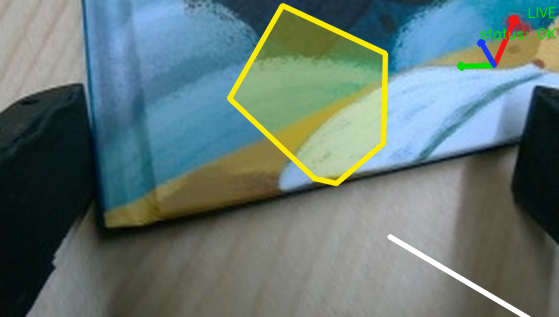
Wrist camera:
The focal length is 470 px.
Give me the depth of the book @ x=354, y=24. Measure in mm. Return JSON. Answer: {"answer_mm": 100}
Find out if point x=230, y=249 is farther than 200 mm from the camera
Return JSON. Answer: {"answer": false}
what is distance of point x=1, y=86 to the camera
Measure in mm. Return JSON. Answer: {"answer_mm": 105}
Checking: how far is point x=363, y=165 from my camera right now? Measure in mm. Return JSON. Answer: {"answer_mm": 93}
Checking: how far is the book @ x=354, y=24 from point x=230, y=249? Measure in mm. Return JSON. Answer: {"answer_mm": 55}
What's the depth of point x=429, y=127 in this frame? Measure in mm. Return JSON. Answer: {"answer_mm": 94}
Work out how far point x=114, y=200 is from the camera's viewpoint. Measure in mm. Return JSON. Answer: {"answer_mm": 90}
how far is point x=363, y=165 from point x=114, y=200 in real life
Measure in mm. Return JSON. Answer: {"answer_mm": 49}
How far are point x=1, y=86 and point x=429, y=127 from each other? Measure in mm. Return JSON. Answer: {"answer_mm": 96}
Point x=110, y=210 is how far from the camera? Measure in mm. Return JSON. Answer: {"answer_mm": 92}
